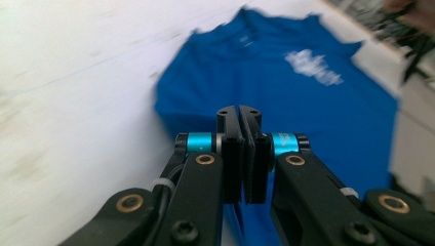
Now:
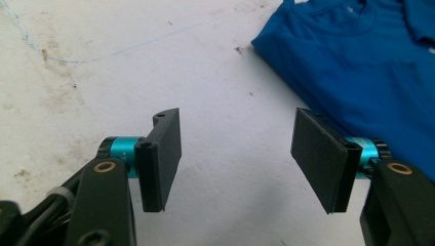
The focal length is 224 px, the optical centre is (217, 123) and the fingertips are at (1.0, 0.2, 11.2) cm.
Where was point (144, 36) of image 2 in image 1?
[71, 67]
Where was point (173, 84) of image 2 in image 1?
[97, 108]
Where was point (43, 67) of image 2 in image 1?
out of view
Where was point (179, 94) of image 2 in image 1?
[102, 117]
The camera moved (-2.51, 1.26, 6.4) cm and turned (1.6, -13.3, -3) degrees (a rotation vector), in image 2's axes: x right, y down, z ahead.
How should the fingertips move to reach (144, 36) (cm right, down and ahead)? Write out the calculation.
Same point in image 1: (71, 67)
Lens distortion: small
Without the rotation = (71, 67) rotated by (-1.6, 13.3, 3) degrees = (139, 74)
Parallax in y = 74 - 36 = 38 px
Pixels from centre = 74 - 123 = -49 px
Depth = (focal length * move down - pixels from centre * move ahead) / parallax = (224 * 1.26 - (-49) * 6.4) / 38 = (282.24 - (-313.6)) / 38 = 595.84 / 38 = 15.7 cm
Right of the camera = (x - centre x) * depth / focal length = (144 - 217) * 15.7 / 224 = -5.1 cm
Down from the camera = (y - centre y) * depth / focal length = (36 - 123) * 15.7 / 224 = -6.1 cm
Offset = (right, down, depth) - fingertips = (-5.1, -6.1, 15.7) - (1.0, 0.2, 11.2) = (-6.1, -6.3, 4.5) cm
Is that point where the fingertips would close? no
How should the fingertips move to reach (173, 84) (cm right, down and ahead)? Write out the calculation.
Same point in image 1: (97, 108)
Lens distortion: small
Without the rotation = (97, 108) rotated by (-1.6, 13.3, 3) degrees = (158, 111)
Parallax in y = 111 - 84 = 27 px
Pixels from centre = 111 - 123 = -12 px
Depth = (focal length * move down - pixels from centre * move ahead) / parallax = (224 * 1.26 - (-12) * 6.4) / 27 = (282.24 - (-76.8)) / 27 = 359.04 / 27 = 13.3 cm
Right of the camera = (x - centre x) * depth / focal length = (173 - 217) * 13.3 / 224 = -2.6 cm
Down from the camera = (y - centre y) * depth / focal length = (84 - 123) * 13.3 / 224 = -2.3 cm
Offset = (right, down, depth) - fingertips = (-2.6, -2.3, 13.3) - (1.0, 0.2, 11.2) = (-3.6, -2.5, 2.1) cm
Is that point where the fingertips would close? no
